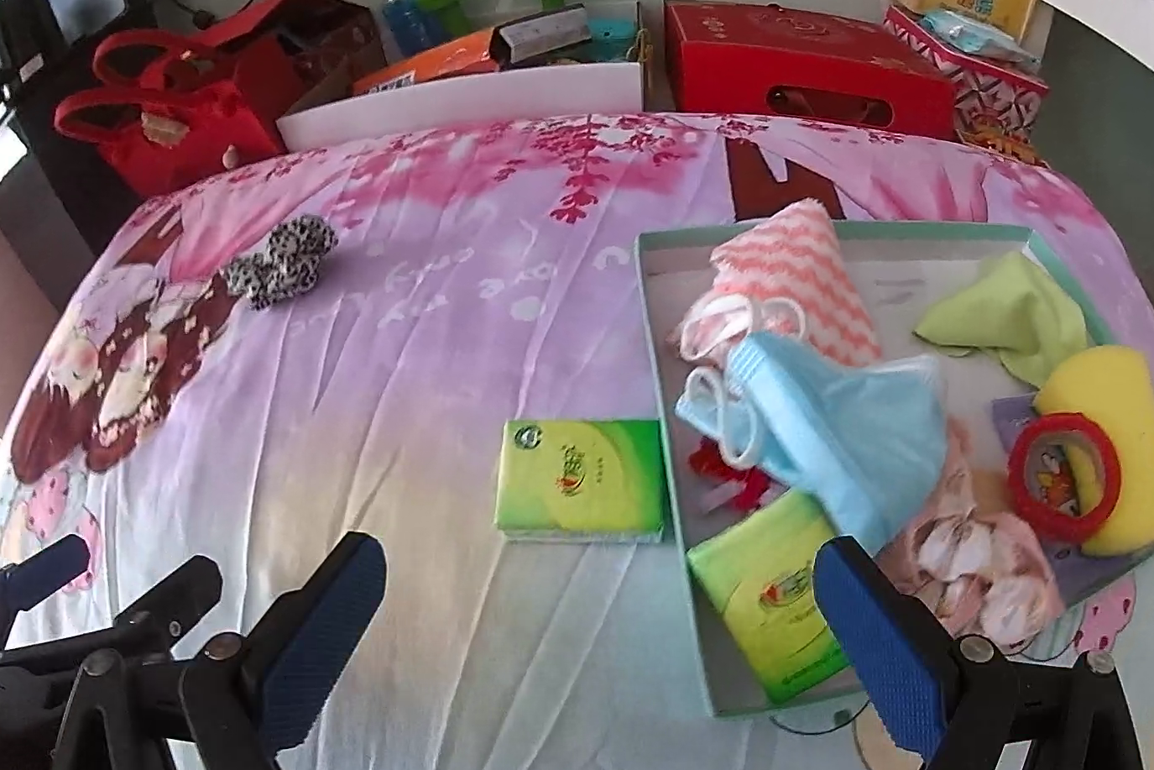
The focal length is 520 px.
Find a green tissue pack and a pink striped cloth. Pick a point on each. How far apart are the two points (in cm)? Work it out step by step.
Green tissue pack: at (569, 477), depth: about 19.4 cm
Pink striped cloth: at (784, 280), depth: about 20.3 cm
Difference in the image plane: about 11.9 cm
Depth difference = 20.3 - 19.4 = 0.9 cm
Distance = sqrt(difference in the image plane^2 + depth difference^2) = sqrt(11.9^2 + 0.9^2) = 11.9 cm
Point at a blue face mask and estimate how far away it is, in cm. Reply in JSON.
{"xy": [858, 439], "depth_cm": 14.2}
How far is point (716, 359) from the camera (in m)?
0.214
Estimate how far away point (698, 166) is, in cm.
35.5
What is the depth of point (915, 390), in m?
0.151
